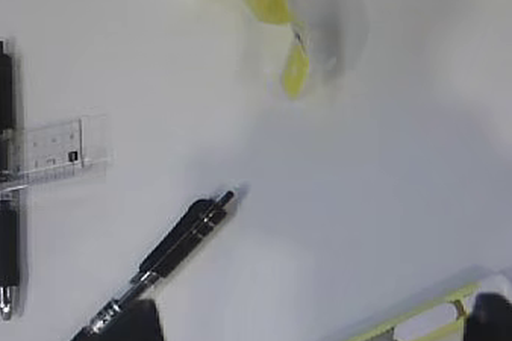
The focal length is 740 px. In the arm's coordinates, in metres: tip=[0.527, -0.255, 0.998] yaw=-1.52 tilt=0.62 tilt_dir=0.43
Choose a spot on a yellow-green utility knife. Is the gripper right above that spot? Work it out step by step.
Yellow-green utility knife: at (441, 315)
Going straight down, the gripper lands at: (422, 284)
Gap right in the image: about 0.008 m
Gap up in the image: about -0.012 m
Image right, in the arm's axes = (cos(yaw), sin(yaw)) = (cos(-1.52), sin(-1.52)) = (0.051, -0.999)
Image up, in the arm's axes = (-sin(yaw), cos(yaw)) = (0.999, 0.051)
Move = gap right * image right + gap up * image up = 0.008 * (0.051, -0.999) + (-0.012) * (0.999, 0.051) = (-0.012, -0.009) m
Goal = tip + move = (0.527, -0.255) + (-0.012, -0.009) = (0.515, -0.264) m
Length of the move = sqrt((-0.012)^2 + (-0.009)^2) = 0.015 m
Lined up (within 0.02 m)? 0.015 < 0.02, so yes
